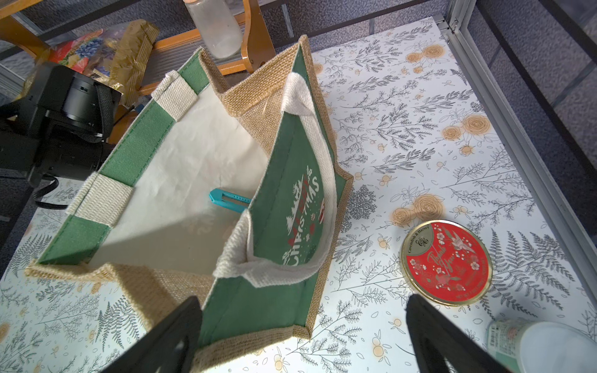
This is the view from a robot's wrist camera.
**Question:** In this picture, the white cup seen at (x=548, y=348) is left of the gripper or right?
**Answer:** right

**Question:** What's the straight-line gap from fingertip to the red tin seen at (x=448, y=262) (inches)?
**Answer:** about 10.1 in

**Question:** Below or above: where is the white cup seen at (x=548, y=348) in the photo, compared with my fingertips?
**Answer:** below

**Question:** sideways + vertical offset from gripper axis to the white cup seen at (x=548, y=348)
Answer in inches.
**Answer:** right: 9.1 in, then down: 4.9 in

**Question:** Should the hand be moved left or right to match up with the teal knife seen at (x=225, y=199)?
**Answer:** left

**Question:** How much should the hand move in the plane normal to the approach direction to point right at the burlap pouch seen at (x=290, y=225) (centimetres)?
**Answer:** left: 1.1 cm, then down: 2.7 cm

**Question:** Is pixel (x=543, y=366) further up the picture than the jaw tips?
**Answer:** no

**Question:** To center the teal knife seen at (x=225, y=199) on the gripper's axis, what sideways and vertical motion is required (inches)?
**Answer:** left: 4.6 in, then down: 2.7 in

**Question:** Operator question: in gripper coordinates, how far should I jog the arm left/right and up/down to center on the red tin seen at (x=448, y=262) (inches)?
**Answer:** right: 7.3 in, then down: 4.3 in

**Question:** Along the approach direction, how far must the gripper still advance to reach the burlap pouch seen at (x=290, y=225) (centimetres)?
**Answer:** about 9.5 cm

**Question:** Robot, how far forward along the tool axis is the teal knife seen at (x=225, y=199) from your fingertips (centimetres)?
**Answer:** about 21.5 cm

